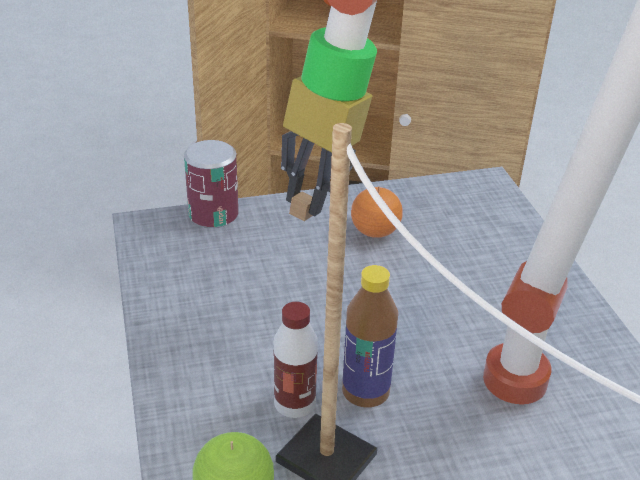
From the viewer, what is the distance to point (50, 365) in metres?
2.03

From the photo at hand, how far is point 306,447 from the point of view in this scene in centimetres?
93.5

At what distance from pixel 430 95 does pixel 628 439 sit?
1.16 meters

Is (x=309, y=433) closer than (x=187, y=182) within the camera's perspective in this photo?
Yes

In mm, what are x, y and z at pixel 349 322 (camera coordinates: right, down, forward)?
(32, 90, 944)

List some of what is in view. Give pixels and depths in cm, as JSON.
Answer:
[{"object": "can", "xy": [211, 183], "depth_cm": 121.9}, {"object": "bottle", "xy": [370, 340], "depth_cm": 93.8}]

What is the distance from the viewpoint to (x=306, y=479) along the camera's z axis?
91.6cm

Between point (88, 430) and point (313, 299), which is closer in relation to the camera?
point (313, 299)

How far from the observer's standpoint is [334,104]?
3.032 feet

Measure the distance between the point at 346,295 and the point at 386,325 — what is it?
0.23 metres

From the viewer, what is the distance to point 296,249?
123.6 cm

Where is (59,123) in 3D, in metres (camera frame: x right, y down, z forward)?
(-0.876, -0.392, 2.921)

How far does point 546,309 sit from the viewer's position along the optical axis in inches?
36.25

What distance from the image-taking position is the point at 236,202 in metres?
1.27

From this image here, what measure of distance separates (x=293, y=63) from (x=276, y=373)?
146.6 cm

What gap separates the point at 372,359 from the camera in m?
0.96

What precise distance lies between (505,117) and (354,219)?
86.5cm

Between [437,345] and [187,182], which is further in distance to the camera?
[187,182]
